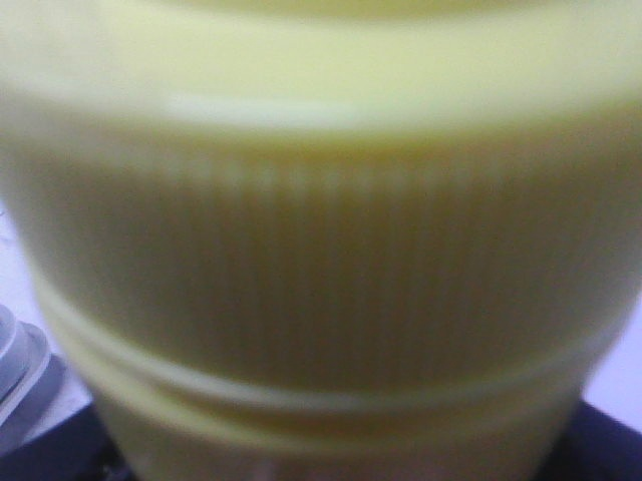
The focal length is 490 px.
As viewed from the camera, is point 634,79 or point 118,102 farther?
point 634,79

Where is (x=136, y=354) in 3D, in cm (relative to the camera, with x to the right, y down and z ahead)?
(-5.3, 3.7, 14.5)

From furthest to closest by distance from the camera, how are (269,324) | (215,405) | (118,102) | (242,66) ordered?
(242,66)
(118,102)
(269,324)
(215,405)

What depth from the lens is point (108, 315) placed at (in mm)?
163

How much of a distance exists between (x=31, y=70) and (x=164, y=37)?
0.07 meters

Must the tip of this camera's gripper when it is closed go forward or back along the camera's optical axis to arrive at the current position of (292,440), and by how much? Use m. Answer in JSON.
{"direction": "back", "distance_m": 0.027}

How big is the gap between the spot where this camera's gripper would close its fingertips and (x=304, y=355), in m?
0.03

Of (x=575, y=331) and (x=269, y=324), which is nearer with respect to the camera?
(x=269, y=324)

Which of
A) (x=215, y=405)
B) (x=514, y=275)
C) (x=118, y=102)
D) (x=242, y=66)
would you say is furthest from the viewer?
(x=242, y=66)

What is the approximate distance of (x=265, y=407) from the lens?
9.0 centimetres

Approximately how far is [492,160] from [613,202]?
0.07 m

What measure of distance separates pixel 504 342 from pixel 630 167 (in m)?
0.11

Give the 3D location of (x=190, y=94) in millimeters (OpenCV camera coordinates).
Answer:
(-54, -57, 210)

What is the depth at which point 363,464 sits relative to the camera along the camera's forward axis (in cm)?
11.0

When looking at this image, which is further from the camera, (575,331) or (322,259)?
(575,331)

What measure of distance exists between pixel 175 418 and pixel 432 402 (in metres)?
0.06

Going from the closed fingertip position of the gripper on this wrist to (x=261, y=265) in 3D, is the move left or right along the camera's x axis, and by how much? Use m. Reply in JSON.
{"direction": "left", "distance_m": 0.020}

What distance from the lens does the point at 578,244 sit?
0.21m

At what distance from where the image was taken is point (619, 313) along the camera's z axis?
24.3cm

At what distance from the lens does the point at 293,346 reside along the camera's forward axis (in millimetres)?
143

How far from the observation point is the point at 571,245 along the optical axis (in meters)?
0.21

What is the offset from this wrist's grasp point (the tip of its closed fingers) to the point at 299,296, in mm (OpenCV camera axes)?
(-8, -12, 29)

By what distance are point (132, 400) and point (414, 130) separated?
13.4 cm

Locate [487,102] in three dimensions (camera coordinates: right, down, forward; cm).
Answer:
(7.5, -5.6, 22.1)

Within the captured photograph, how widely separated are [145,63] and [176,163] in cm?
8.3

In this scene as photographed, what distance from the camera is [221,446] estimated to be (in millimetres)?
70

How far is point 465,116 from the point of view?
0.20 meters
